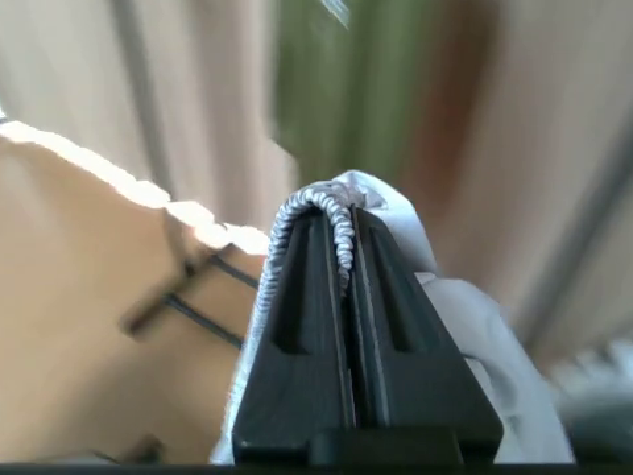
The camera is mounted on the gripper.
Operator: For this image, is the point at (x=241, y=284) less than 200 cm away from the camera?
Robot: yes
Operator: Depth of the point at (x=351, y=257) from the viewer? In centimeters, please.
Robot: 10.7 cm
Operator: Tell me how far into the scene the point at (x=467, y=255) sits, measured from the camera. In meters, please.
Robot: 0.773 m
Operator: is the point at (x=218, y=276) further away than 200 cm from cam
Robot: no
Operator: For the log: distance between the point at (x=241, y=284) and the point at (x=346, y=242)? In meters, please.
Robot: 0.971 m
